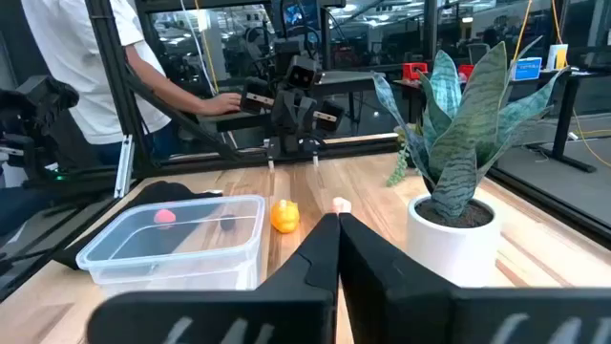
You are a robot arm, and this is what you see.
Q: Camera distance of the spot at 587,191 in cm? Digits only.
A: 232.6
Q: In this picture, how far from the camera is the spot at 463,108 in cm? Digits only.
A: 26.1
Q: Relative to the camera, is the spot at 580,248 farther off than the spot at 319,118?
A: No.
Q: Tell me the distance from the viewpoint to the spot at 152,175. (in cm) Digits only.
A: 75.8
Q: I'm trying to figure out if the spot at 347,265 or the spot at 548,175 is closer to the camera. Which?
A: spot at 347,265
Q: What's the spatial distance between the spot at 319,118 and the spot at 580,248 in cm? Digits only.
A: 44.0
